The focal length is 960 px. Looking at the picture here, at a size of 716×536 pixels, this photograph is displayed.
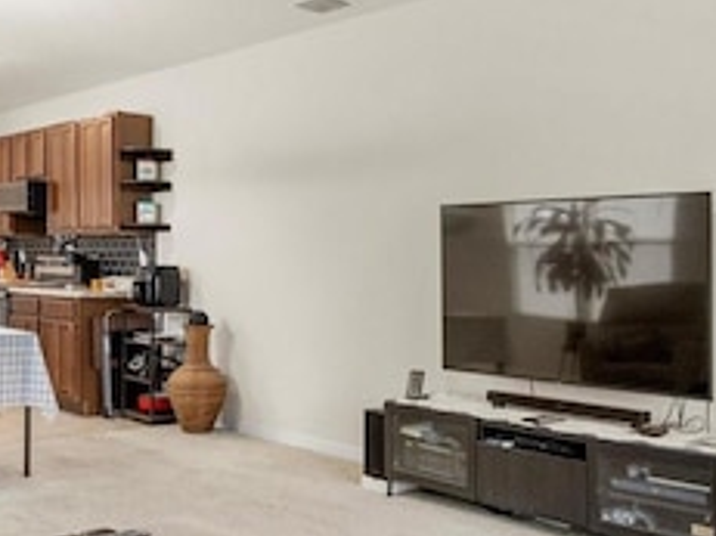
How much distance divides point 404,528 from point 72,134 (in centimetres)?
508

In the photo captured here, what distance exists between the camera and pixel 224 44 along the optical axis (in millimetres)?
6485

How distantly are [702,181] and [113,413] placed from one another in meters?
4.86

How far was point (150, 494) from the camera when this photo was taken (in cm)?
490

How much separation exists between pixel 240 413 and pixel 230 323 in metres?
0.63

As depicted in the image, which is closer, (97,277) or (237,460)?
(237,460)

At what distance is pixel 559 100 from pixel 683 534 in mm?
2069

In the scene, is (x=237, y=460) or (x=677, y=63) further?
(x=237, y=460)

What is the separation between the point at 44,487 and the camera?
5.01m

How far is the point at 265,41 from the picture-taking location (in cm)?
636

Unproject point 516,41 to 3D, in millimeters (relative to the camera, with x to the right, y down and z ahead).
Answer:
(810, -1151, 4769)

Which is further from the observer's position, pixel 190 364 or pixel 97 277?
pixel 97 277

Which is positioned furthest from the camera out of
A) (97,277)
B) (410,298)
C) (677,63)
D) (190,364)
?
(97,277)

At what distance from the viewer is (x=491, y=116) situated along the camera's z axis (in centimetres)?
490

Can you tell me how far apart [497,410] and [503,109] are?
1.52 metres

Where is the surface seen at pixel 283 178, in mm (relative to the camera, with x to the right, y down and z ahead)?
(-475, -597, 6295)

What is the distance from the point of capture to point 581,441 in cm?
398

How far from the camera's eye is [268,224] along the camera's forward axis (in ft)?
21.1

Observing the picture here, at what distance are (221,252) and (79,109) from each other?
2524 millimetres

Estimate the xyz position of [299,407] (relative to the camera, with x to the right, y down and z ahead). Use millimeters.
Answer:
(-362, 885, 6182)

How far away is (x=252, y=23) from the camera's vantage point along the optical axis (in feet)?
19.3

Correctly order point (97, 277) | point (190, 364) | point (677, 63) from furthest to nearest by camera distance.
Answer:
1. point (97, 277)
2. point (190, 364)
3. point (677, 63)

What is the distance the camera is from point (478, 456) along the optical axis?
4.43 m
